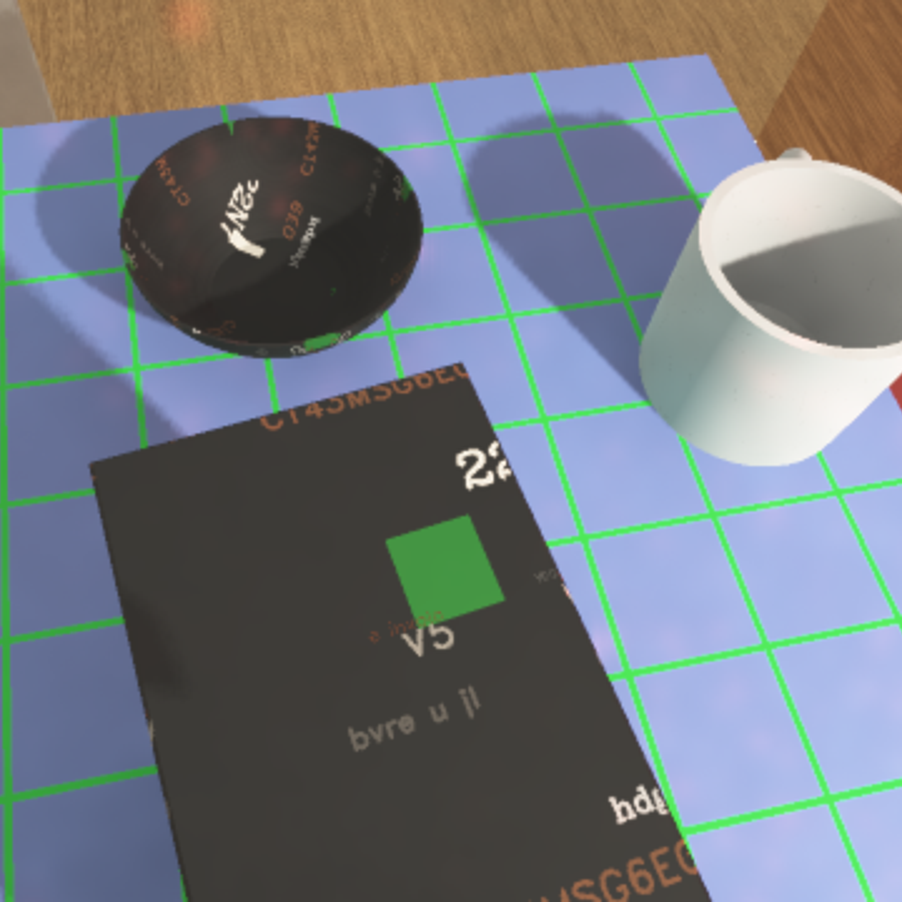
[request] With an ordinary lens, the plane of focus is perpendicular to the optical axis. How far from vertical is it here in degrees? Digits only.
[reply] 61
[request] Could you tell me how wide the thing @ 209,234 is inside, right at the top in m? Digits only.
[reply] 0.121
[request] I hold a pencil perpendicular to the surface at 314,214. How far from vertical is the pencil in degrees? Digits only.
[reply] 45
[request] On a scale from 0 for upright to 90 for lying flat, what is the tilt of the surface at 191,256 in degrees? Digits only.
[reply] 45
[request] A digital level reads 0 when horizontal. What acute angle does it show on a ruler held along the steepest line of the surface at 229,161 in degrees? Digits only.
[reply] 60
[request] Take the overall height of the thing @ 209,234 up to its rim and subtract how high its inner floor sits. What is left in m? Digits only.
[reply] 0.043
